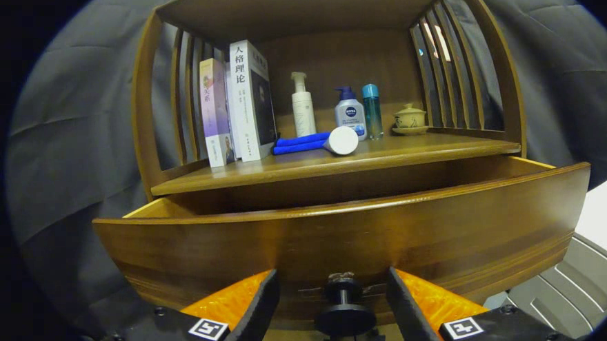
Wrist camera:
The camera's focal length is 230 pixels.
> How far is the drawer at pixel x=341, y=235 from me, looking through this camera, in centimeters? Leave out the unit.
12.9
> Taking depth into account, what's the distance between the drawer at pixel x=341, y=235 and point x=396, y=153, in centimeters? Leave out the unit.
16.5
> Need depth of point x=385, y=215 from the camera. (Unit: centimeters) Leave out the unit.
12.4
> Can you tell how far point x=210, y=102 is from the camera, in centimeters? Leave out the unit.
37.7
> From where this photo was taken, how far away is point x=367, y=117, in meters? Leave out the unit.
0.478
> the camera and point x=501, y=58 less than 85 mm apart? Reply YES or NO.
NO
